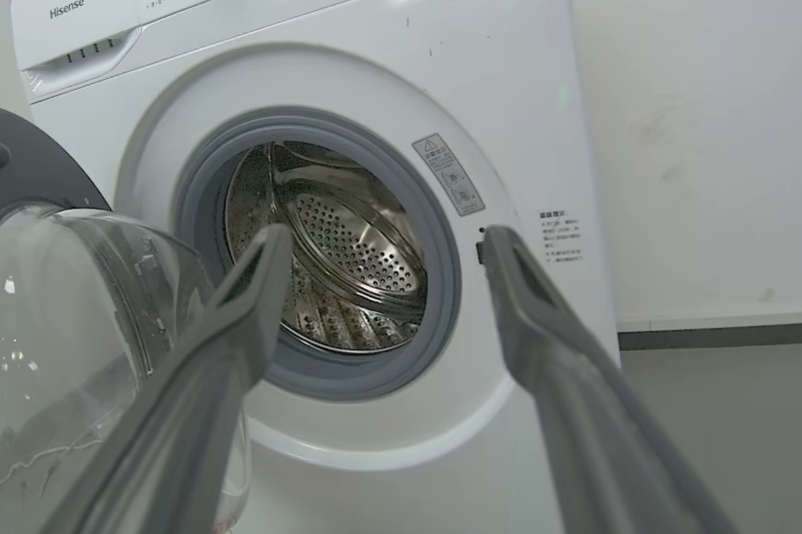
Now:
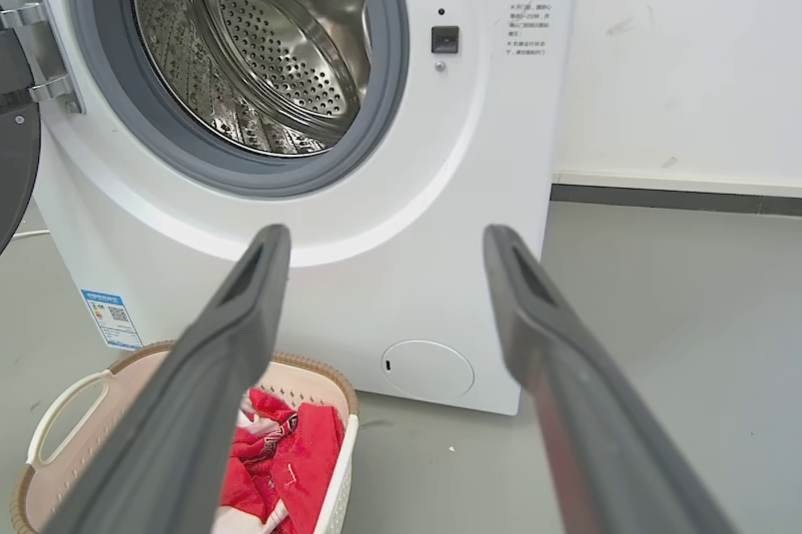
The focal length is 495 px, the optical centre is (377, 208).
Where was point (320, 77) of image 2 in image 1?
[389, 259]
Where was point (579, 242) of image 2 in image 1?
[685, 394]
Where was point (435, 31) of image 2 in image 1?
[480, 246]
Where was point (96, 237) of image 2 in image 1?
hidden
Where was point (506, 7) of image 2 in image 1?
[538, 225]
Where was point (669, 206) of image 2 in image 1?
[781, 340]
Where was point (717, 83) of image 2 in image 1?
[794, 209]
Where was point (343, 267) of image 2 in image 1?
[426, 466]
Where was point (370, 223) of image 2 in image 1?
[447, 419]
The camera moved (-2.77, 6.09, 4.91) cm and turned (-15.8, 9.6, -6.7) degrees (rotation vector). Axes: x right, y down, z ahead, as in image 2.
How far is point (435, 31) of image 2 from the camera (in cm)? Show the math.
Match in image 1: (480, 246)
Lens distortion: small
Corrected for the turn = (480, 246) rotated by (15.8, -9.6, 6.7) degrees = (399, 116)
Parallax in y = 116 - 31 = 85 px
Pixels from centre = 116 - 208 = -92 px
Depth = (focal length * move down - pixels from centre * move ahead) / parallax = (495 * 6.09 - (-92) * 4.91) / 85 = (3014.55 - (-451.72)) / 85 = 3466.27 / 85 = 40.8 cm
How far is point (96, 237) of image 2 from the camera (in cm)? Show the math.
Match in image 1: hidden, so can't triangulate
Depth by eye ~ 61.8 cm
